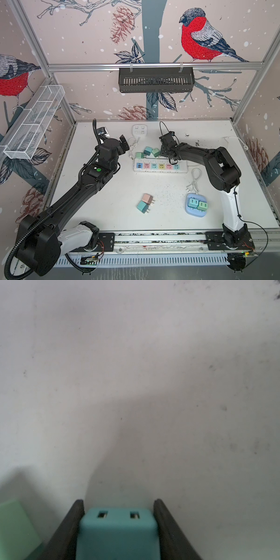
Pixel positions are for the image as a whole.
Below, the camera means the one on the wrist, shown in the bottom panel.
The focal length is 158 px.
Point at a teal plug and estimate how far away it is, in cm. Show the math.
Location: (117, 532)
Edge pixels: (78, 533), (158, 533)
Apparent size = 158 − 78 = 80 px
Physical size ≈ 3.9 cm
Distance from the camera = focal length × physical size ÷ apparent size = 158 × 3.9 ÷ 80 = 7.7 cm
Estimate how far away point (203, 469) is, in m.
0.101
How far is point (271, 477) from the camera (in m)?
0.097
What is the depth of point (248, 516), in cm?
9.4
